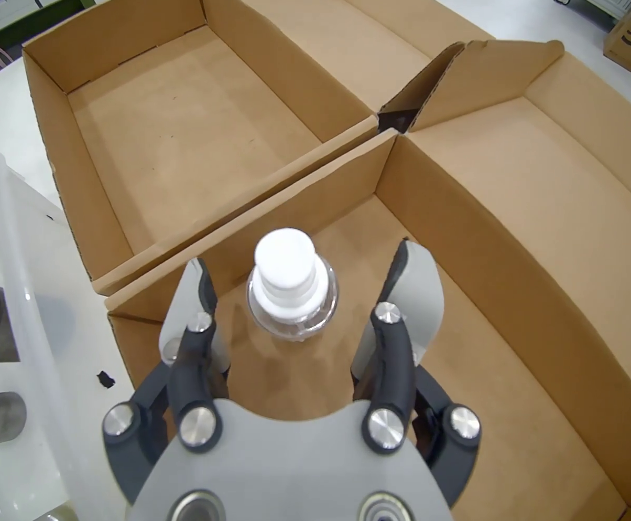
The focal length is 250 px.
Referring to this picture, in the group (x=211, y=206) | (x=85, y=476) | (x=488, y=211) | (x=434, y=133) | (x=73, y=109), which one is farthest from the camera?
(x=73, y=109)

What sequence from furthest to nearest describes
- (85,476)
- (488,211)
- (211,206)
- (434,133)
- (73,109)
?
1. (73,109)
2. (211,206)
3. (434,133)
4. (488,211)
5. (85,476)

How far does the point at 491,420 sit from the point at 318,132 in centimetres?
27.0

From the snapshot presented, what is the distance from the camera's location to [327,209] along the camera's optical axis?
7.53 inches

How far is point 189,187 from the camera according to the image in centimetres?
22.4

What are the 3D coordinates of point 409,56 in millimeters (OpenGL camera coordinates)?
(110, 238, -277)

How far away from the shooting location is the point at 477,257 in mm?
171

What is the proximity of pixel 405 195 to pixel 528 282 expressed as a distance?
97mm

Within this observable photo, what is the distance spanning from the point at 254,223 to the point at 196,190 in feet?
0.37

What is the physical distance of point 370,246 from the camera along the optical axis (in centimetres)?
20.9

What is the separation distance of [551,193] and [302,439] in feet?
0.73

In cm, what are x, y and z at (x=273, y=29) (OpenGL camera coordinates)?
(-3.6, 20.2, -20.2)

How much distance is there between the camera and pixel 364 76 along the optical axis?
0.624 feet

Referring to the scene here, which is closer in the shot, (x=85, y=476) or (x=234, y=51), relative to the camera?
(x=85, y=476)

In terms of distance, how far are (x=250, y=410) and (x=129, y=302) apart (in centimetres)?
10.7

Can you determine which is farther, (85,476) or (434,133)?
(434,133)

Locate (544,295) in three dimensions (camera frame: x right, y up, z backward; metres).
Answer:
(0.134, -0.020, -0.144)

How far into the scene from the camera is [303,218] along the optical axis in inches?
7.02

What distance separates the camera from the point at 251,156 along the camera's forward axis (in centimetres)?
23.5

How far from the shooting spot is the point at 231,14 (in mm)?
239

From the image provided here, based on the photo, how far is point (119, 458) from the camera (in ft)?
0.20

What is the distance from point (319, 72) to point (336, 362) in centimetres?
22.1

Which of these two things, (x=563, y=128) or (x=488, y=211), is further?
(x=563, y=128)
